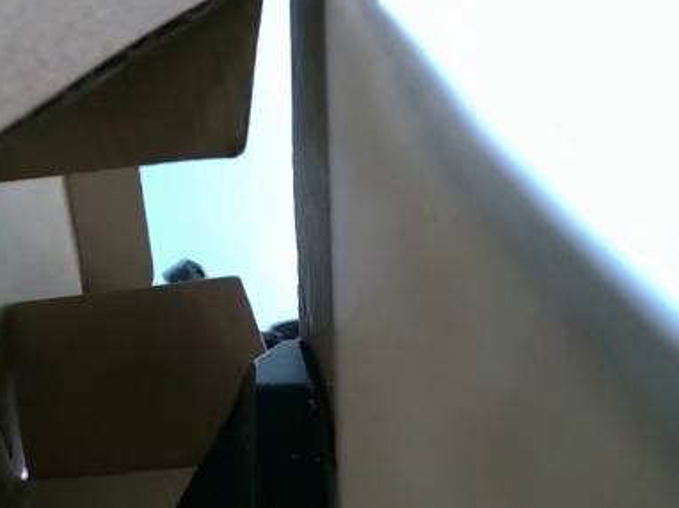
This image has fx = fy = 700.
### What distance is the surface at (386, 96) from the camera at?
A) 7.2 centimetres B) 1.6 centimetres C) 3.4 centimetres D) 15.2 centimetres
A

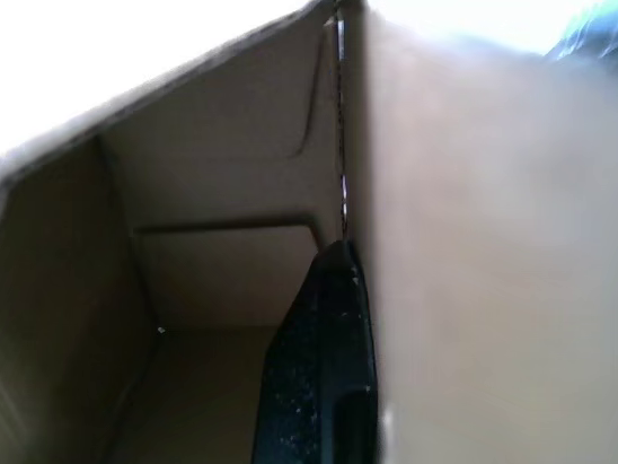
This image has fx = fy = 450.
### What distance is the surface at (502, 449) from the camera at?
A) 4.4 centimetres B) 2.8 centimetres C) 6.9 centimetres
C

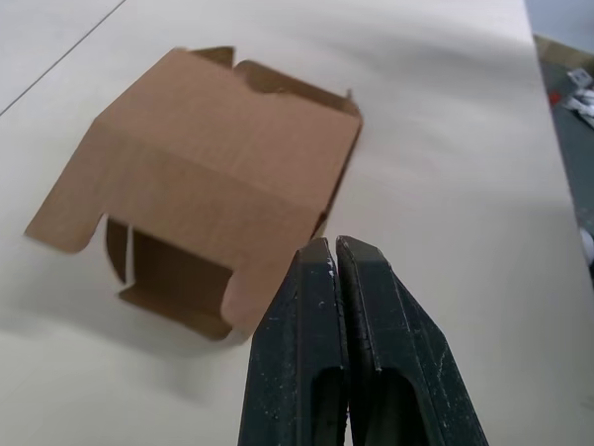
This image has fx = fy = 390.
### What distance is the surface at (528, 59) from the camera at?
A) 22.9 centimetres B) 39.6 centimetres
B

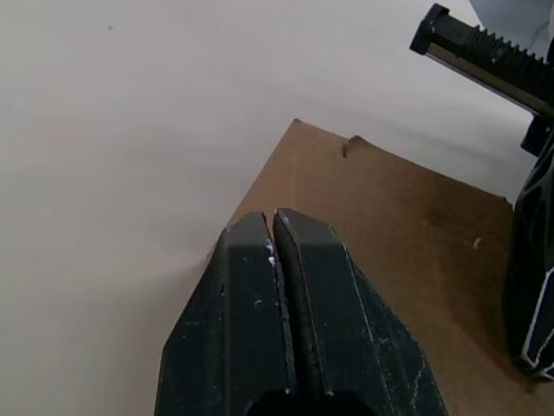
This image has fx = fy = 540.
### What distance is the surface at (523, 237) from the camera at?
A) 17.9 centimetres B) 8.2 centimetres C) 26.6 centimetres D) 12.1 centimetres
D

